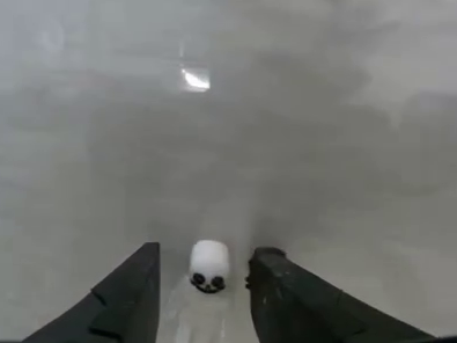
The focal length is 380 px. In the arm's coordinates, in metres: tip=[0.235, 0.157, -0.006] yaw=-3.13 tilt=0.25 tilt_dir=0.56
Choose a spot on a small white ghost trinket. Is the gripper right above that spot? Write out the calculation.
Small white ghost trinket: at (207, 267)
Where the gripper would land: (215, 267)
Offset right in the picture ≈ -0.002 m
Offset up in the picture ≈ 0.004 m
Picture right, in the arm's axes = (cos(yaw), sin(yaw)) = (cos(-3.13), sin(-3.13)) = (-1.000, -0.012)
Picture up, in the arm's axes = (-sin(yaw), cos(yaw)) = (0.012, -1.000)
Move = offset right × picture right + offset up × picture up = -0.002 × (-1.000, -0.012) + 0.004 × (0.012, -1.000) = (0.002, -0.004) m
Goal = tip + move = (0.235, 0.157) + (0.002, -0.004) = (0.237, 0.153) m
Distance to move = √(0.002² + (-0.004)²) = 0.004 m
Lined up (within 0.02 m)? 0.004 < 0.02, so yes
